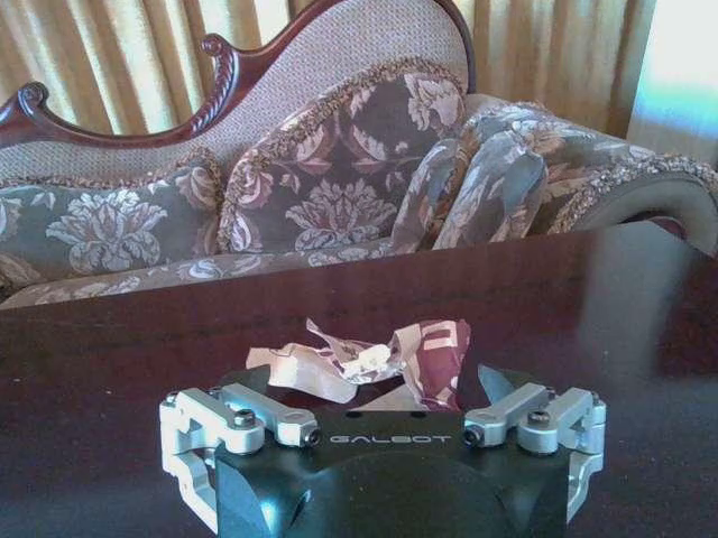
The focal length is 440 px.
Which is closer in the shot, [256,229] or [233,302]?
[233,302]

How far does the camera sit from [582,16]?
6.359 ft

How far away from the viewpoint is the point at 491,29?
75.05 inches

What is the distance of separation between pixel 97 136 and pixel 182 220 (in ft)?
1.51

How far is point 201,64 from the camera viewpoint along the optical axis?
1793 mm

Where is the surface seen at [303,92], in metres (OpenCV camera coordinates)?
(-0.157, -0.549, 1.338)

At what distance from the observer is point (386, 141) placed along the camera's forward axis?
1.22 m

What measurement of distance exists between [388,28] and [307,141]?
1.454 ft

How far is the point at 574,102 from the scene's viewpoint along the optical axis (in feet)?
6.92

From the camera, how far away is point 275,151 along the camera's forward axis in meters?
1.23

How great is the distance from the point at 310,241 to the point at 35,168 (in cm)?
90.1

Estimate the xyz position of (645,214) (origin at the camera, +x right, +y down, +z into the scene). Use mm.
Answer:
(506, -99, 758)

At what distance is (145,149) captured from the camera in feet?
4.58

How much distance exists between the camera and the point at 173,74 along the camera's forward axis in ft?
5.88

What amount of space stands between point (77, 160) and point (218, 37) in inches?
22.74

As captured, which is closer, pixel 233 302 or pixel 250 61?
pixel 233 302

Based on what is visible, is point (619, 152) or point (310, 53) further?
point (310, 53)

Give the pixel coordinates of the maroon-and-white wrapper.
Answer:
(370,361)
